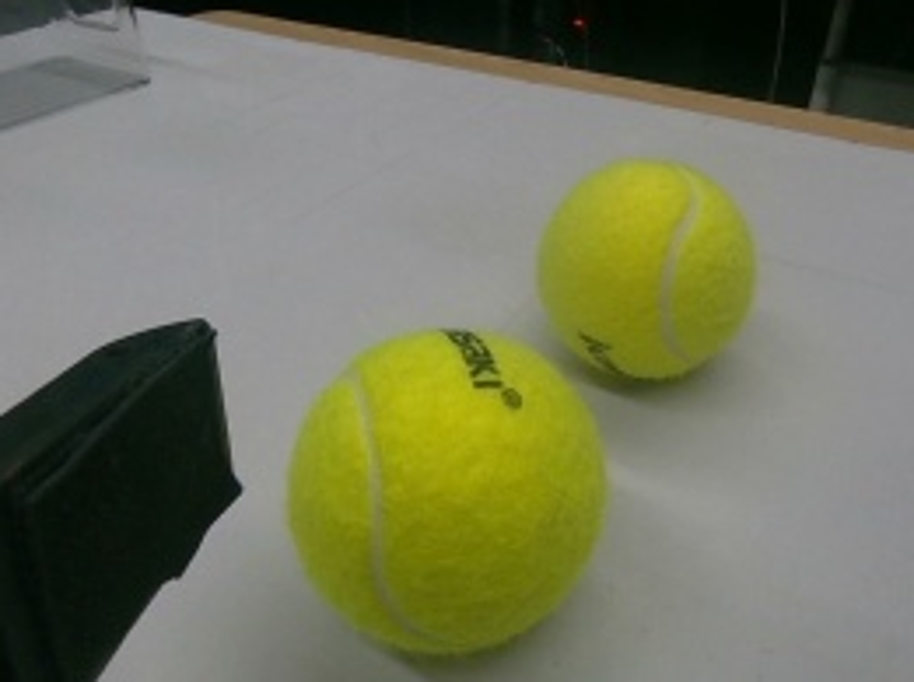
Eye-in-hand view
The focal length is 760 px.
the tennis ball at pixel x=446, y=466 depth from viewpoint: 13.3 cm
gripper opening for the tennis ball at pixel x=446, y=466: 6.1 cm
